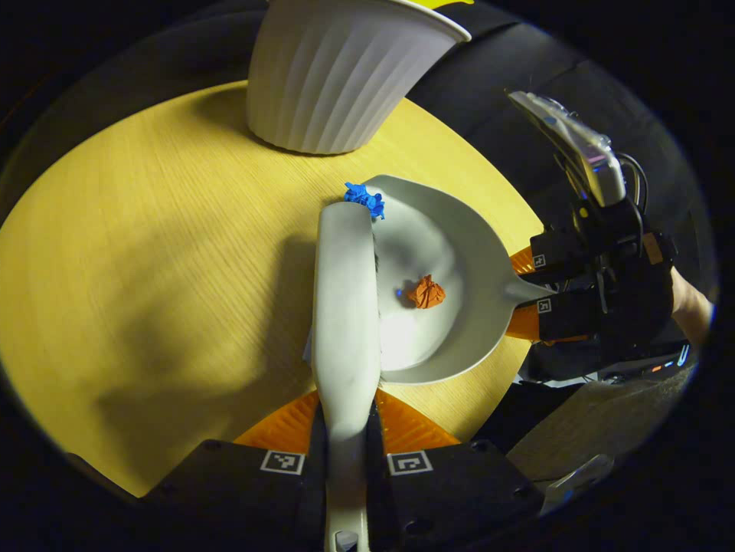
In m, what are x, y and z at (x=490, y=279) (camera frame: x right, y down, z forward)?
(0.125, 0.003, 0.227)

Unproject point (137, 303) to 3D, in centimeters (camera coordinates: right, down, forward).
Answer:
(-19.5, 2.5, 13.9)

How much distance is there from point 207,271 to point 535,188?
72.5 cm

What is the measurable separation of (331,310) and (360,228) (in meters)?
0.059

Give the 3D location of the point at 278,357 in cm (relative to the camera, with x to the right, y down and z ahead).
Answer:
(-7.0, 7.4, 17.6)

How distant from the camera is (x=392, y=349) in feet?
0.667

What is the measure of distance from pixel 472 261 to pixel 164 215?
1.035 ft

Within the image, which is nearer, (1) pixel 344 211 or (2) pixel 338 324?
(2) pixel 338 324

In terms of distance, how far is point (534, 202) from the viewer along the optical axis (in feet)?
1.754

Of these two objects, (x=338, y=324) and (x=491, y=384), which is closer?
(x=338, y=324)

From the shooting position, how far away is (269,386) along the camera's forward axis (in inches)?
6.49

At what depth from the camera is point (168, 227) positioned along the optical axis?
0.553ft

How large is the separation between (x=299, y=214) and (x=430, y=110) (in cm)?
56.8

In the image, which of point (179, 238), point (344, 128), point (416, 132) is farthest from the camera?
point (416, 132)

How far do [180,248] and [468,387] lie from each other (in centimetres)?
33.3

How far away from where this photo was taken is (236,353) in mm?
164

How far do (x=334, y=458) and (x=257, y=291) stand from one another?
153 mm

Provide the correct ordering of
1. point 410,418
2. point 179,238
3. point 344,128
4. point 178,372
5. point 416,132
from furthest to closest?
point 416,132, point 344,128, point 179,238, point 178,372, point 410,418

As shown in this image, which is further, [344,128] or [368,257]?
[344,128]

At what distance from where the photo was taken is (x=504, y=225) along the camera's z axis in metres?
0.353

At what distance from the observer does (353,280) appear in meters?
0.131

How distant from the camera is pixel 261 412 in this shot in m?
0.155

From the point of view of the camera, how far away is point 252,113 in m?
0.189
